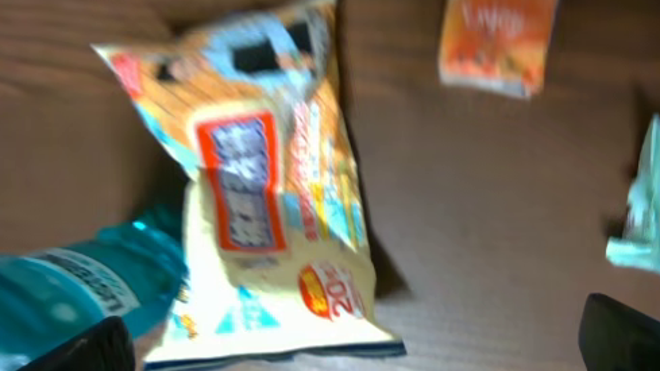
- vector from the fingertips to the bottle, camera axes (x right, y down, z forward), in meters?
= [-0.128, 0.010, 0.069]
